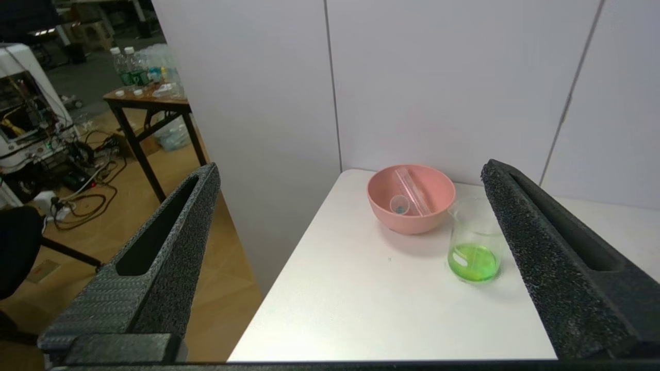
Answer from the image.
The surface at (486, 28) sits 51 cm from the camera.
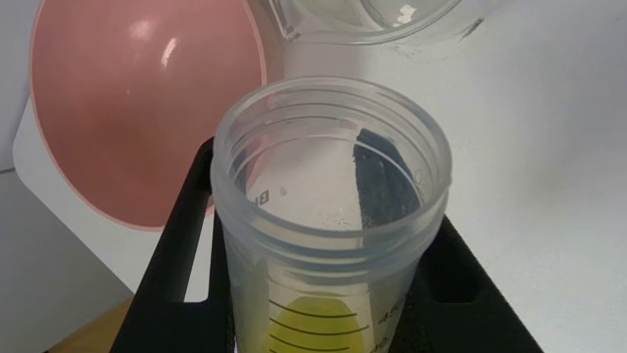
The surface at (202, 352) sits 7 cm from the camera.
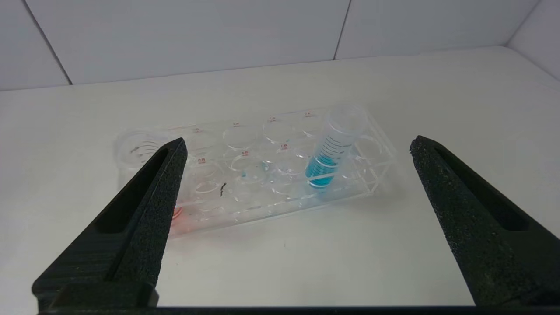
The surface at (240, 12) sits 38 cm from the camera.
